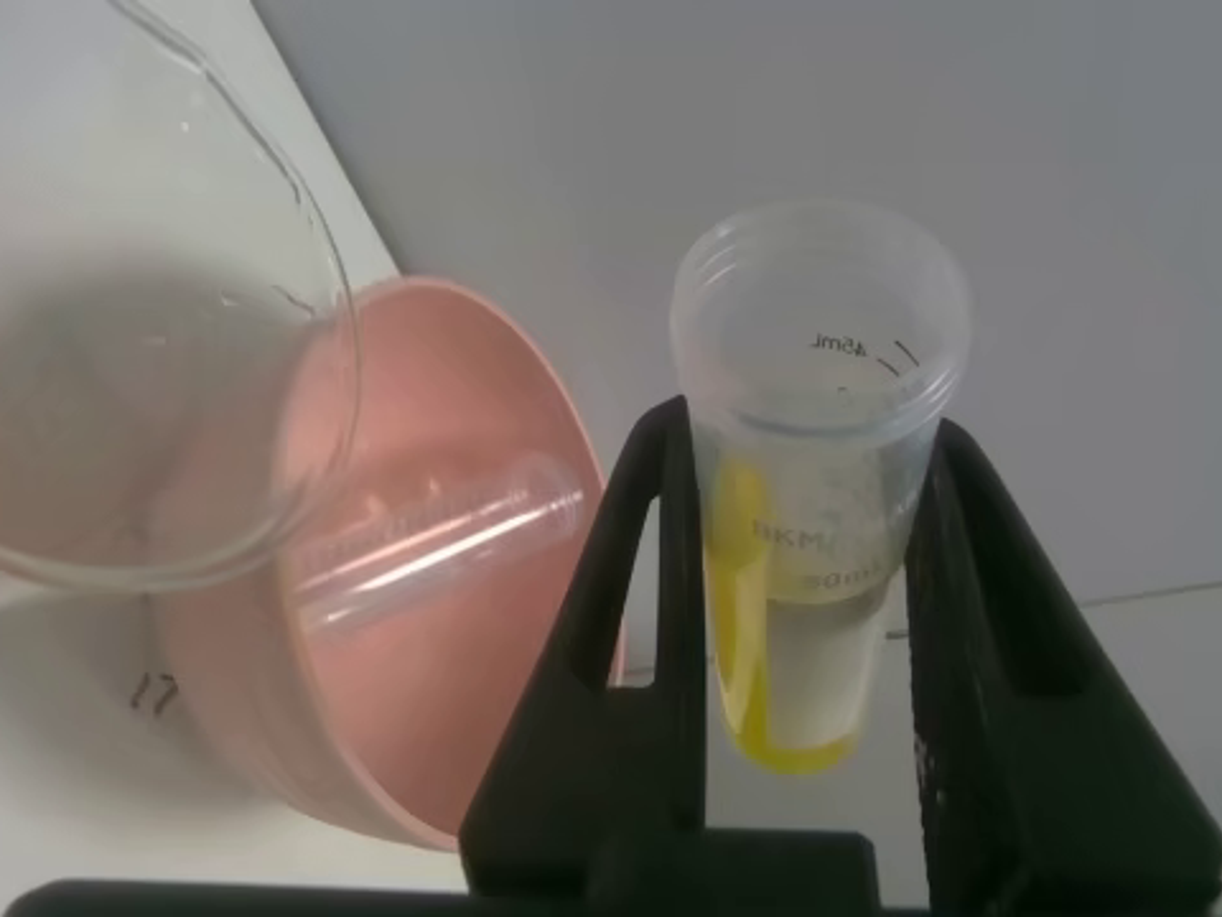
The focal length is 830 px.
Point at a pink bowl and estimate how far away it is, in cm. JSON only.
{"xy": [319, 711], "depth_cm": 15.2}
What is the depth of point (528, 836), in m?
0.07
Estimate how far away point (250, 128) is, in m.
0.26
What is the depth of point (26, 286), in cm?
19.0
